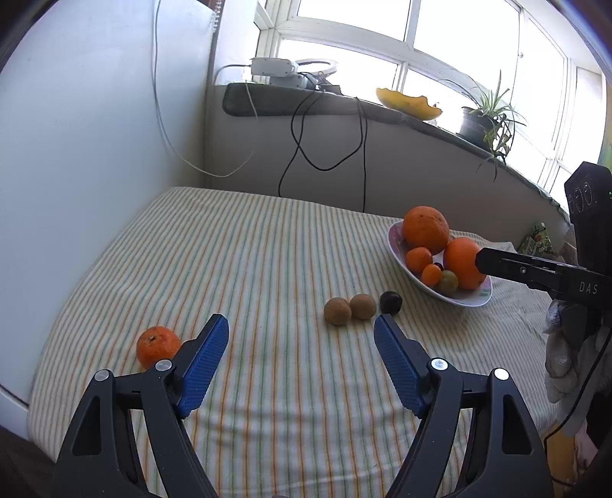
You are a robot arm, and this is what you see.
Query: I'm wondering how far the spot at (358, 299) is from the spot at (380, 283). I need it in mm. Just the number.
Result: 62
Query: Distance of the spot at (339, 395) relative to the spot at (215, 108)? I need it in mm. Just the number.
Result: 581
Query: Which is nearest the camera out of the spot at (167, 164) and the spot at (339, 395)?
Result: spot at (339, 395)
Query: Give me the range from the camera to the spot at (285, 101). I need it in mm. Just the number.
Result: 438
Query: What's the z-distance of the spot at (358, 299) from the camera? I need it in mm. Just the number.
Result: 219
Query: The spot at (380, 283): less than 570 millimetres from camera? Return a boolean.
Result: true
